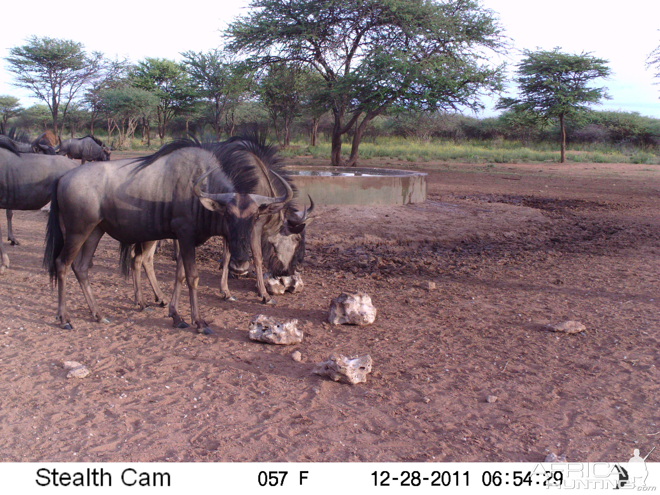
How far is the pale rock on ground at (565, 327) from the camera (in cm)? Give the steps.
Edges: (545, 327), (586, 327)
Real size ~ 36.1 cm
Size in the image = 586 - 545 = 41 px
Focal length ~ 490 px
Depth = focal length * real size / size in the image = 490 * 36.1 / 41 = 431.4 cm
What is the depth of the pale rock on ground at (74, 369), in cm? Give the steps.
Edges: (64, 368), (88, 369)
Real size ~ 17.1 cm
Size in the image = sqrt((88 - 64)**2 + (369 - 368)**2) = 24 px
Depth = focal length * real size / size in the image = 490 * 17.1 / 24 = 349.1 cm
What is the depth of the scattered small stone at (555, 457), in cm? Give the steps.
Edges: (544, 460), (566, 461)
Real size ~ 11.9 cm
Size in the image = sqrt((566 - 544)**2 + (461 - 460)**2) = 22 px
Depth = focal length * real size / size in the image = 490 * 11.9 / 22 = 265.0 cm
